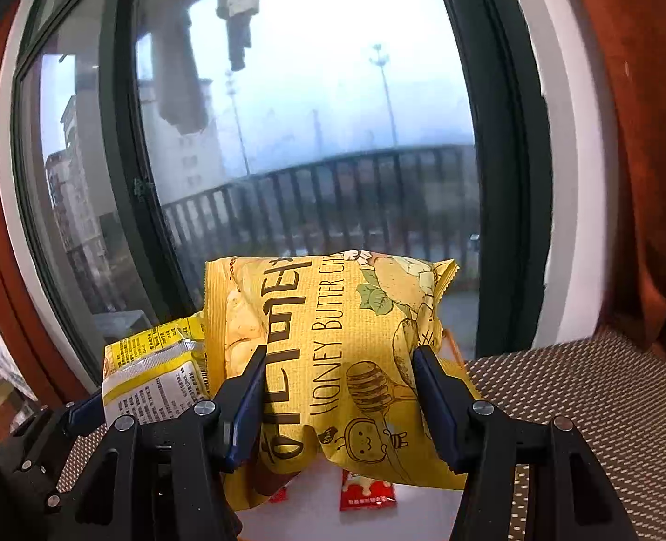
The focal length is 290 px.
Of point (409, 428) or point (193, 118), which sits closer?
point (409, 428)

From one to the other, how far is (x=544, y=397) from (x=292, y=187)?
564 mm

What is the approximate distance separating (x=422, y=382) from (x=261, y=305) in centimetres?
7.2

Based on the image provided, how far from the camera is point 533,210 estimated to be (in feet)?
1.327

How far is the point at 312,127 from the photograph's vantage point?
0.489 m

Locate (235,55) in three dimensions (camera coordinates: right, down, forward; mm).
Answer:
(-202, -438, 439)

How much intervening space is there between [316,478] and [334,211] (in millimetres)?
457

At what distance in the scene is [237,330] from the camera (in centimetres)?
13.7

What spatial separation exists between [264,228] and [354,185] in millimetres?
208

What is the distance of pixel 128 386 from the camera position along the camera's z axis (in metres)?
0.123

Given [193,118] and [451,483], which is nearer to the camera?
[451,483]

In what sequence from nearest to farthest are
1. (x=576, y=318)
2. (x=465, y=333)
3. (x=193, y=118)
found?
(x=576, y=318) < (x=193, y=118) < (x=465, y=333)

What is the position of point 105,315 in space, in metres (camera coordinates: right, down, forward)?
(-1.068, 0.201, 1.014)

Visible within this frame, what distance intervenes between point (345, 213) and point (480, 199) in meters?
0.268

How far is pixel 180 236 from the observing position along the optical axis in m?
0.634

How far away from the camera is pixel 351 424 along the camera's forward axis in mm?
87

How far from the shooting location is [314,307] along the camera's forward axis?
108 mm

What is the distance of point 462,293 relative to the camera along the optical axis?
0.583 meters

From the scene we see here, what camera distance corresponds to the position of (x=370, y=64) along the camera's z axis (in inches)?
16.58

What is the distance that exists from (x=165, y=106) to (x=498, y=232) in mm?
771

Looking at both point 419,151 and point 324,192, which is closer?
point 419,151

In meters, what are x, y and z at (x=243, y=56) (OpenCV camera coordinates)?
(-0.185, -0.433, 0.438)

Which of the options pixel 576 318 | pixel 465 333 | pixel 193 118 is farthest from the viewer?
pixel 465 333
